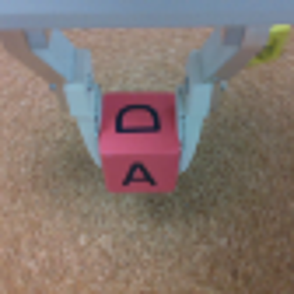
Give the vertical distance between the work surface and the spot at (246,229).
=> About 0 cm.
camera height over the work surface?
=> About 23 cm.
